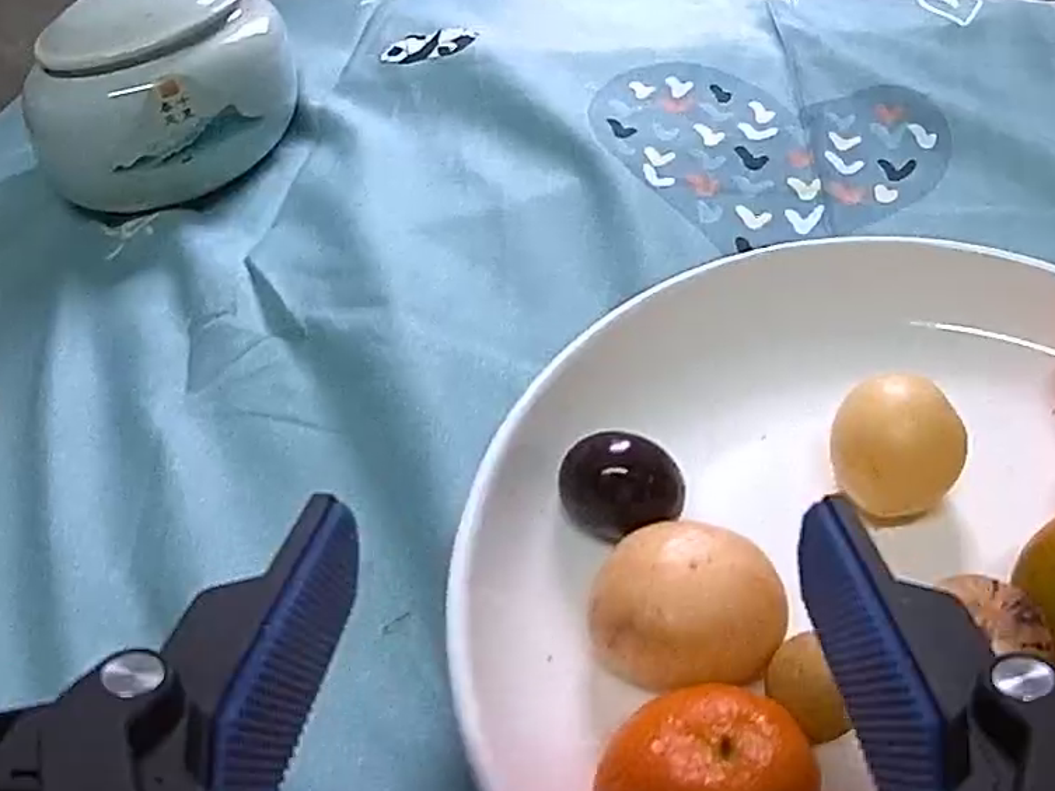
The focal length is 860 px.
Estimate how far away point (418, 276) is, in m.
0.31
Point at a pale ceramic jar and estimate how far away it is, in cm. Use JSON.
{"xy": [157, 88], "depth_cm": 32.5}
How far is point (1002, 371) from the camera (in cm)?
25.9
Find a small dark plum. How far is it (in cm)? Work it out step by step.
Pixel: (617, 486)
Edge pixels: (561, 503), (674, 460)
Apparent size = sqrt((674 - 561)**2 + (503 - 460)**2) = 121 px
Actual size ~ 3.0 cm
Distance from the camera = focal length * actual size / apparent size = 860 * 3.0 / 121 = 21.3 cm
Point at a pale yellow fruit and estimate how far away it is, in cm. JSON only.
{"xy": [897, 436], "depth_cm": 21.2}
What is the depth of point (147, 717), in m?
0.07
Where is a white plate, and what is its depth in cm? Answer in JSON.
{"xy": [733, 366], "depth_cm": 26.2}
